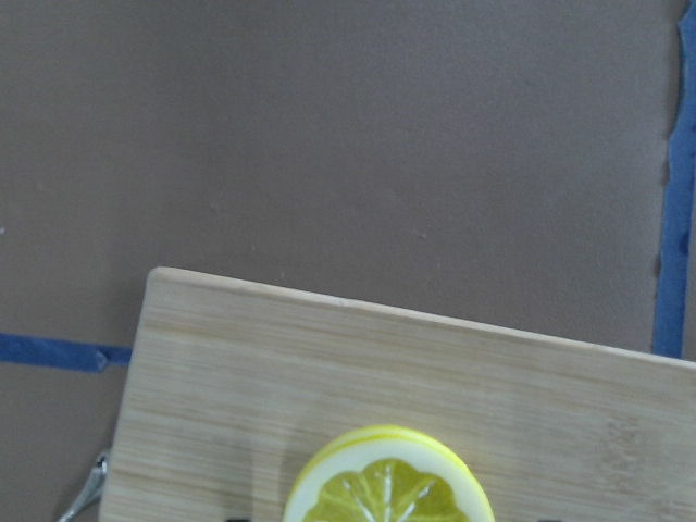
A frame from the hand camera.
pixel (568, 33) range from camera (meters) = 0.183
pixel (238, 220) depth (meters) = 0.182
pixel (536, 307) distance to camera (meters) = 0.175
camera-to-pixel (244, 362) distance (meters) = 0.158
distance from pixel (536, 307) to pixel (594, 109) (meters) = 0.074
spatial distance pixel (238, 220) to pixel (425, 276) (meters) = 0.070
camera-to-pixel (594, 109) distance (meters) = 0.180
